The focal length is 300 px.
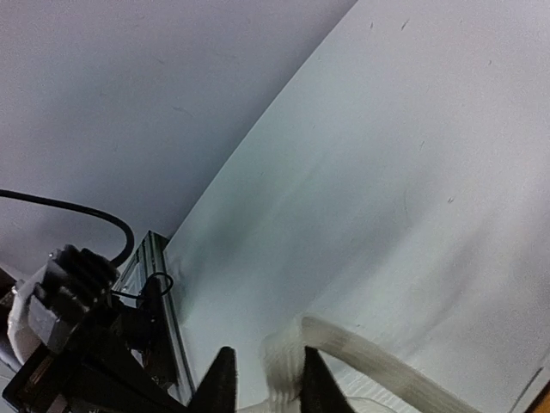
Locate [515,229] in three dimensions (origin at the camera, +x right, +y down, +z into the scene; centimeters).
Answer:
(16.3, 1.5, 14.9)

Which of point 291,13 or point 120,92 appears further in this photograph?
point 291,13

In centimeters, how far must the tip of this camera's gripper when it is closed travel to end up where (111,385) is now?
10.3

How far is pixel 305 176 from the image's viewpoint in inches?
12.84

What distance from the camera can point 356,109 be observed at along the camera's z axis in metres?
0.310

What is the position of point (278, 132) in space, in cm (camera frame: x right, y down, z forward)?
(1.4, -10.4, 40.5)

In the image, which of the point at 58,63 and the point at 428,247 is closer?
the point at 428,247

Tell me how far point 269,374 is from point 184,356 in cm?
15.4

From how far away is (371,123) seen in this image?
0.286 metres

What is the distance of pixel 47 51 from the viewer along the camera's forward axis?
0.306m

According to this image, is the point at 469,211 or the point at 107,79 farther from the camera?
the point at 107,79

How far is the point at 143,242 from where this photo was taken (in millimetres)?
534

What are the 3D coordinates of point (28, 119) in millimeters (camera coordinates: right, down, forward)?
(-375, -137, 343)

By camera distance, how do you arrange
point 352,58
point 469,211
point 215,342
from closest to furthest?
point 469,211 < point 215,342 < point 352,58

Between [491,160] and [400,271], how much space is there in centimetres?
11.1

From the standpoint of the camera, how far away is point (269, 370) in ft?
0.815

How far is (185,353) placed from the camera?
35.0 cm

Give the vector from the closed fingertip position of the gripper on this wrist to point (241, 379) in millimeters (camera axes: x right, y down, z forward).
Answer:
(-29, 123, 171)

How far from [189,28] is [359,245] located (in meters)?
0.382

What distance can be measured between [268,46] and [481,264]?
16.92 inches

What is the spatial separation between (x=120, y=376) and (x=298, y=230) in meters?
0.214

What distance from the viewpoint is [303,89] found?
41.0 centimetres

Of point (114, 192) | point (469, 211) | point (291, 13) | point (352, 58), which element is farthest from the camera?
point (114, 192)

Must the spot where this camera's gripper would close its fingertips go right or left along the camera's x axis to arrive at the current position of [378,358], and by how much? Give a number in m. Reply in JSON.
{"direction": "right", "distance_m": 0.076}

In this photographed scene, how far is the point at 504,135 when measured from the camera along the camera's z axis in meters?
0.175

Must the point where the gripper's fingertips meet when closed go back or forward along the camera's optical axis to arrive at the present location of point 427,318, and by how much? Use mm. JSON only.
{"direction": "forward", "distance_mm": 78}

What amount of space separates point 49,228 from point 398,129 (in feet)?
1.876
